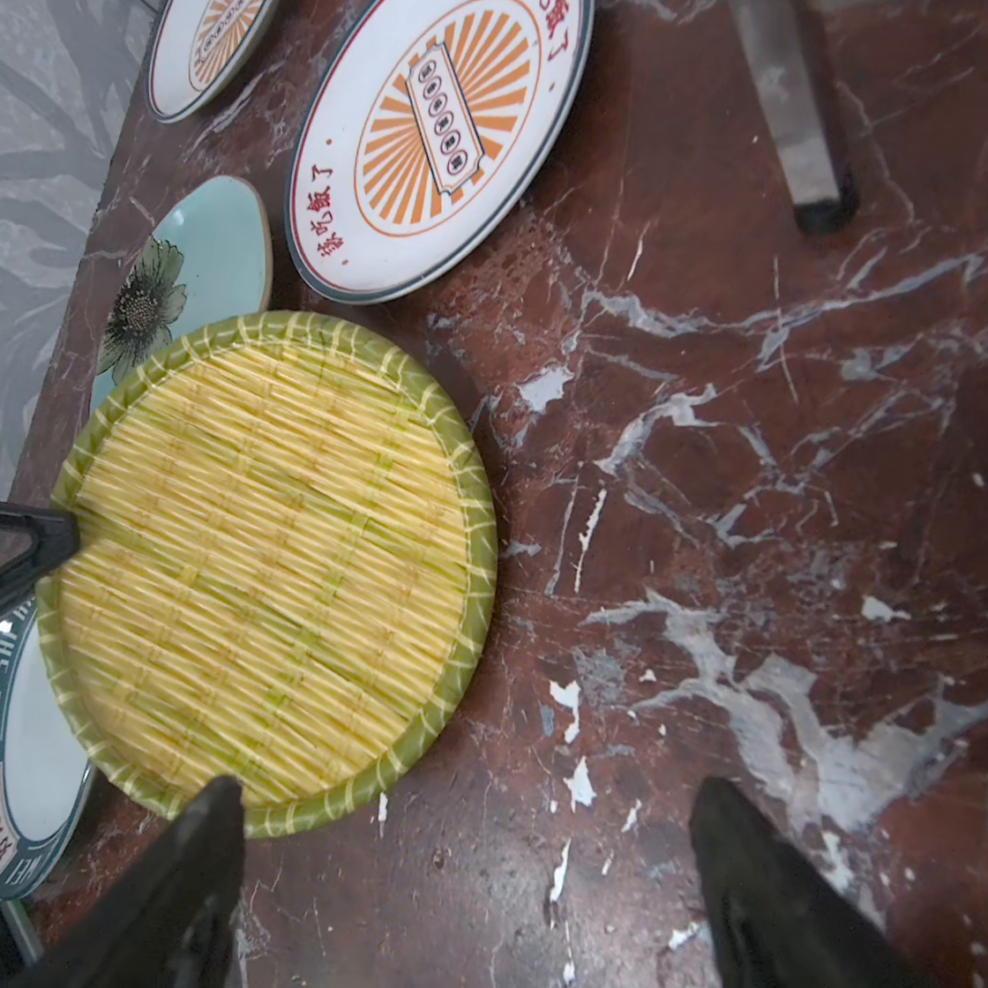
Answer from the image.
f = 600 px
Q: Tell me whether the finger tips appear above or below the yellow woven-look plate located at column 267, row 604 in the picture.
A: Below
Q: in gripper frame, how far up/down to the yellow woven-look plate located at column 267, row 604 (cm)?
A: Down 5.8cm
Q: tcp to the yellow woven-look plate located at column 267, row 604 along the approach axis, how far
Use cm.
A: 11.7cm
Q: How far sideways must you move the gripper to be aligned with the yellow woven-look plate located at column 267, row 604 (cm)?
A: Left 7.6cm
